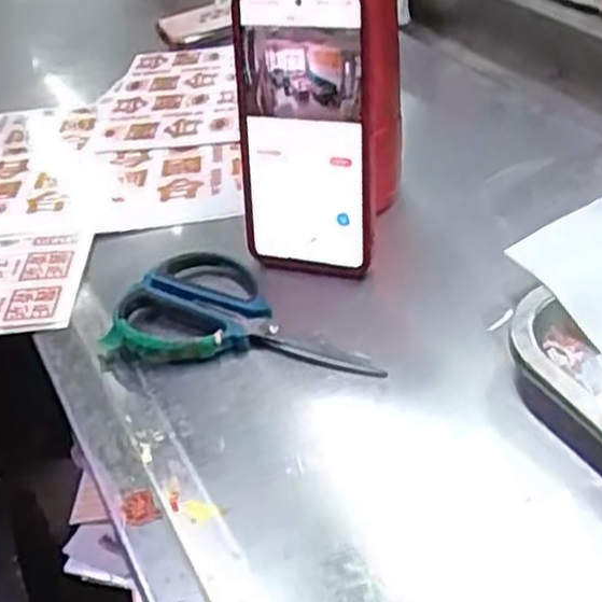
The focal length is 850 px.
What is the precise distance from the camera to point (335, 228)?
516 mm

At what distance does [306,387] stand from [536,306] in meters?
0.129

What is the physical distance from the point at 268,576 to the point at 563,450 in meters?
0.149

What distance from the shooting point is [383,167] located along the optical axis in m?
0.547

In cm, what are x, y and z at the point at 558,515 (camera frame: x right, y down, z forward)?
(11.2, 9.3, 37.8)

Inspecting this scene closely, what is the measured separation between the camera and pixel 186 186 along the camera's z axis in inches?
25.44

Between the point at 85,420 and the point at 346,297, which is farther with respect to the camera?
the point at 346,297

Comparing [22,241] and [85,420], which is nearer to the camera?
[85,420]

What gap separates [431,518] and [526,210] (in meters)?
0.255

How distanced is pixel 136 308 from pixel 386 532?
8.65 inches

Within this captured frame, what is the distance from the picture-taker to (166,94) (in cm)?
79.9

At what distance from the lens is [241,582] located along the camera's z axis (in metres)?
0.375

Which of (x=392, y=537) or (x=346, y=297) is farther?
(x=346, y=297)

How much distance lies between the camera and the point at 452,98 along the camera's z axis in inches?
29.43

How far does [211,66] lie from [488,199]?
0.365 meters

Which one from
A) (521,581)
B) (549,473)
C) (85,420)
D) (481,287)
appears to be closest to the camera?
(521,581)

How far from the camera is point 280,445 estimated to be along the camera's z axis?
428mm

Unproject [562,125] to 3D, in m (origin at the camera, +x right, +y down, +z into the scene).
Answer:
(0.203, -0.136, 0.657)

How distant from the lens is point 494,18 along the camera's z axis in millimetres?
824

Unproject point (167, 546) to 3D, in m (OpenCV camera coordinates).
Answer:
(-0.060, 0.110, 0.388)

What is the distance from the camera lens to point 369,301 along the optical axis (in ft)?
1.678

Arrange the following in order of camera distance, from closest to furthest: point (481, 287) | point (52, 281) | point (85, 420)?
point (85, 420) < point (481, 287) < point (52, 281)

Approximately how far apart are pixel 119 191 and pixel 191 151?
0.261 ft
